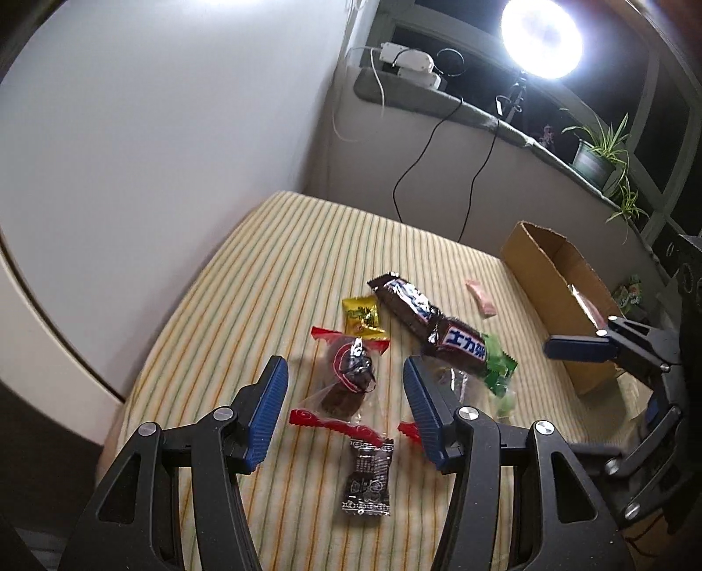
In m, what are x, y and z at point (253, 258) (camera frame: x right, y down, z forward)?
(-0.084, -0.031, 0.236)

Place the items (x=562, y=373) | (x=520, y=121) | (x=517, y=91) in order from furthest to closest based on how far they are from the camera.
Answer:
(x=520, y=121), (x=517, y=91), (x=562, y=373)

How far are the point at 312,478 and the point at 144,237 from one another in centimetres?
18.6

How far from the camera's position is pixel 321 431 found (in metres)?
0.149

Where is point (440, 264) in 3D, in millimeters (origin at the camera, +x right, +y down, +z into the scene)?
(111, -33, 303)

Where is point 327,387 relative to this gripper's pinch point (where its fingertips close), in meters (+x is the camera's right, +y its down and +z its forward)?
(-0.011, 0.020, 0.019)

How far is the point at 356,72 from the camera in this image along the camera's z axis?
442 mm

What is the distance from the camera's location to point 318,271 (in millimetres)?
245

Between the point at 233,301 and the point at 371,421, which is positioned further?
the point at 233,301

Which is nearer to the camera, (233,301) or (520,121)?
(233,301)

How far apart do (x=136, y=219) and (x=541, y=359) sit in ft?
1.274

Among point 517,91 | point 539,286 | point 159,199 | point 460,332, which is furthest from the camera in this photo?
point 517,91

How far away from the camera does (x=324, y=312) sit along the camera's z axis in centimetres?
21.5

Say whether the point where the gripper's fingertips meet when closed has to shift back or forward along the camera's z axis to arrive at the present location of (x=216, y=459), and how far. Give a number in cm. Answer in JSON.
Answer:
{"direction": "back", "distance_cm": 7.7}

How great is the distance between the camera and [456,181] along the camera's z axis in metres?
0.570

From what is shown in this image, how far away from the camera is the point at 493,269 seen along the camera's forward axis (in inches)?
13.09

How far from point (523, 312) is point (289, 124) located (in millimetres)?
421

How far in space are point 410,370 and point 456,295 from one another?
18.9 cm

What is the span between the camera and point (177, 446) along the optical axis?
60 millimetres

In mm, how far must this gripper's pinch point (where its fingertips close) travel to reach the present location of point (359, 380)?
24

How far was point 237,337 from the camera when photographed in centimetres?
17.9

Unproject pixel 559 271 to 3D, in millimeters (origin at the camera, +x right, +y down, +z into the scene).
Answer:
(399, -38, 387)

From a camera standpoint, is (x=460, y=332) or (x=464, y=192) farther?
(x=464, y=192)

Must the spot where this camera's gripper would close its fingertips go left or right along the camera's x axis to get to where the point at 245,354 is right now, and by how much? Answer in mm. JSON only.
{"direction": "left", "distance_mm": 68}

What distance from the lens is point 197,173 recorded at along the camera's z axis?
7.09 inches

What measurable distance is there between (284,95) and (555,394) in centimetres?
48.3

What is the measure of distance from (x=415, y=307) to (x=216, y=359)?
0.515ft
